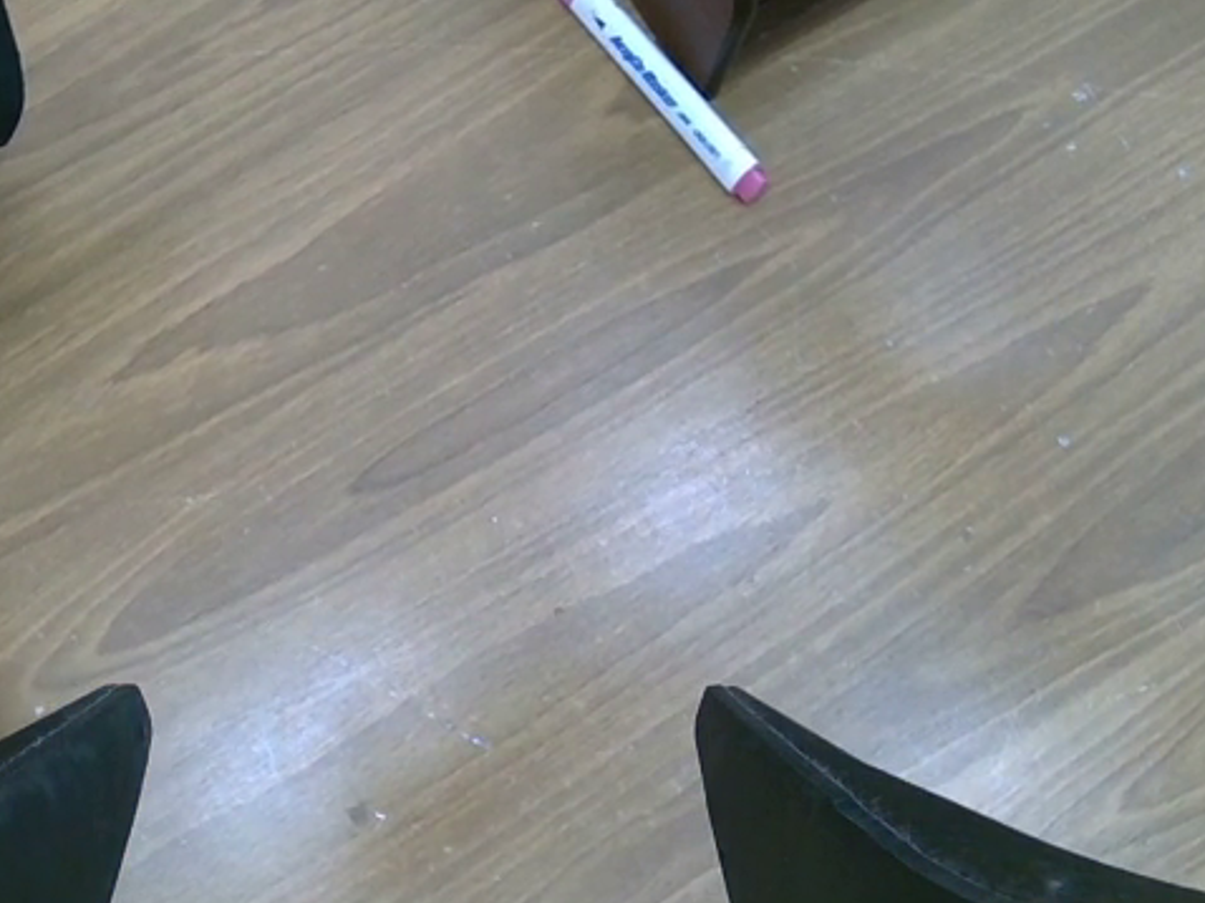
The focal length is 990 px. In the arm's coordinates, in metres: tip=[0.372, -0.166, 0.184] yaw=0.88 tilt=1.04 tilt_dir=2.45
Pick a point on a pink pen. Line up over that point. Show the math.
Pink pen: pixel (656, 84)
Going straight down, the gripper lands at: (444, 734)
Error right in the image ≈ 0.072 m
Error up in the image ≈ 0.214 m
Image right, in the arm's axes = (cos(yaw), sin(yaw)) = (cos(0.88), sin(0.88)) = (0.637, 0.771)
Image up, in the arm's axes = (-sin(yaw), cos(yaw)) = (-0.771, 0.637)
Move = error right × image right + error up × image up = 0.072 × (0.637, 0.771) + 0.214 × (-0.771, 0.637) = (-0.119, 0.192) m
Target = tip + move = (0.372, -0.166) + (-0.119, 0.192) = (0.253, 0.026) m
Length of the move = √((-0.119)² + 0.192²) = 0.226 m
Already lined up (within 0.02 m)? 0.226 ≥ 0.02, so no
